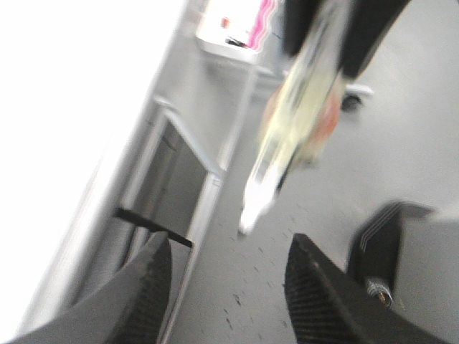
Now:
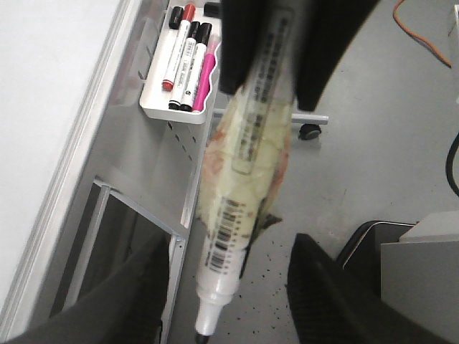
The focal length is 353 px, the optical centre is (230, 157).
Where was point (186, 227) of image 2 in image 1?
[224, 169]
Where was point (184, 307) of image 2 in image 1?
[206, 251]
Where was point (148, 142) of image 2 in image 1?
[200, 75]
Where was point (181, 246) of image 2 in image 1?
[217, 186]
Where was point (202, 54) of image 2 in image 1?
out of view
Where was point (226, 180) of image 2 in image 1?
moved
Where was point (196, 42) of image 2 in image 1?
out of view
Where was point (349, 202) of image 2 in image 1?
[380, 177]
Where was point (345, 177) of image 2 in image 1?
[379, 153]
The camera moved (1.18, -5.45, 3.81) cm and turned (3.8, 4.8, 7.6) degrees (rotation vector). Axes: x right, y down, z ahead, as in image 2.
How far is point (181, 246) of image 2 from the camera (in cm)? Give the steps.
Match in image 1: (217, 186)
Lens distortion: small
With the camera's turn undone = (217, 186) rotated by (-3.8, -4.8, -7.6) degrees = (193, 213)
Parallax in y = 213 - 246 = -33 px
Pixels from centre = 213 - 157 = 56 px
Depth = (focal length * move down - pixels from centre * move ahead) / parallax = (353 * (-5.45) - 56 * 3.81) / (-33) = (-1923.85 - 213.36) / (-33) = -2137.21 / (-33) = 64.8 cm
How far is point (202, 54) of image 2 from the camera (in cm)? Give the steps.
Match in image 1: out of view, so can't triangulate
Depth by eye ~ 47.8 cm
